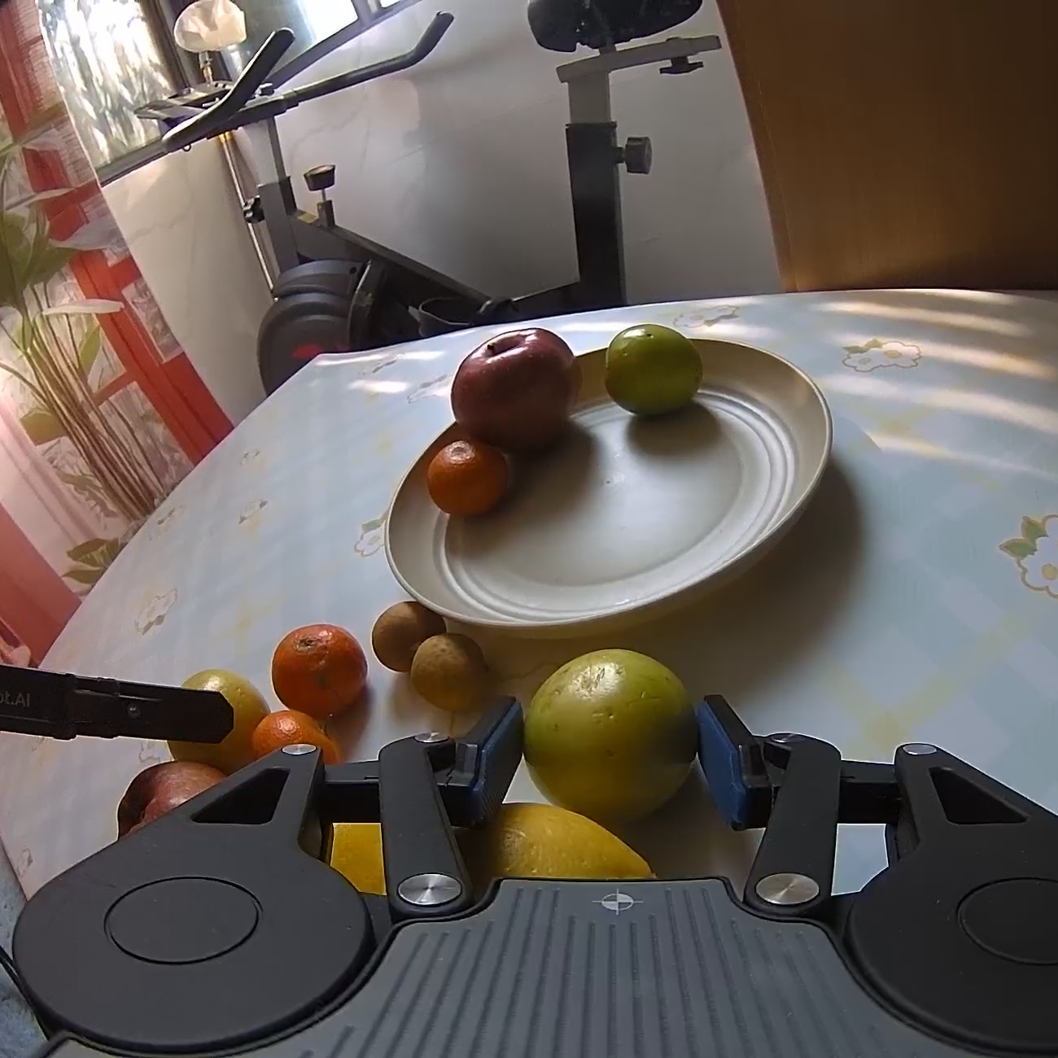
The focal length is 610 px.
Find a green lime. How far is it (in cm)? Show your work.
Location: (653, 367)
Opposite edges: (605, 370), (702, 370)
Apparent size = 702 − 605 = 97 px
Real size ≈ 4.7 cm
Distance from the camera = focal length × real size / apparent size = 610 × 4.7 / 97 = 29.6 cm
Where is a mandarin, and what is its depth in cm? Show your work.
Location: (468, 477)
Opposite edges: (426, 478), (510, 478)
Apparent size = 510 − 426 = 84 px
Real size ≈ 4.0 cm
Distance from the camera = focal length × real size / apparent size = 610 × 4.0 / 84 = 29.0 cm
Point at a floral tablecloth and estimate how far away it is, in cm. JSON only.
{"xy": [1005, 391], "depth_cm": 24.9}
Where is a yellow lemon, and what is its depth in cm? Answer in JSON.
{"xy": [557, 843], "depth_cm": 10.4}
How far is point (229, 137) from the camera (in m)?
0.94
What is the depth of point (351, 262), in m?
0.87
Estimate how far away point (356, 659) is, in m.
0.22
